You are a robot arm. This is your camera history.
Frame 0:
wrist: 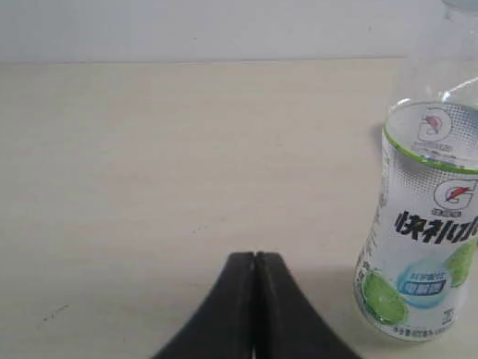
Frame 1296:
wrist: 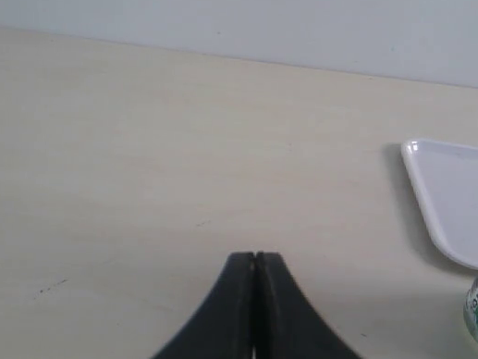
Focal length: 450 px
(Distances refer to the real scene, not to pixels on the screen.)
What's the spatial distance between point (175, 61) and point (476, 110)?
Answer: 420 mm
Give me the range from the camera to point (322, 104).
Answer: 580 mm
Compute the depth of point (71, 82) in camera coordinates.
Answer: 552 mm
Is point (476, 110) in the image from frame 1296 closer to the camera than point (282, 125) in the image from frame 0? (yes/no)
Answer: No
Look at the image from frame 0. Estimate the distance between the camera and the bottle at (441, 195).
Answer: 222 mm
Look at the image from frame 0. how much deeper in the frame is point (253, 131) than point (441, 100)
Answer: 310 mm
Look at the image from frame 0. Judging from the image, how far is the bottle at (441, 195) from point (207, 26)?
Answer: 491 mm
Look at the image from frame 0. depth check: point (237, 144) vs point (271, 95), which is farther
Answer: Point (271, 95)
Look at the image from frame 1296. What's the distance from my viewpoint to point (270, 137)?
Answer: 503 mm
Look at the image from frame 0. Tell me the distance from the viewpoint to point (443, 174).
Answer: 214 mm
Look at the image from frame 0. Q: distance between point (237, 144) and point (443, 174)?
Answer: 297 mm
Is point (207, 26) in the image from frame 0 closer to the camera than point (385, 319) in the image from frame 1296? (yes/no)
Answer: No
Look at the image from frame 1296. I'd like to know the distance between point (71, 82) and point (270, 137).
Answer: 251 mm
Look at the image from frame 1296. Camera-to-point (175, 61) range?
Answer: 633 mm
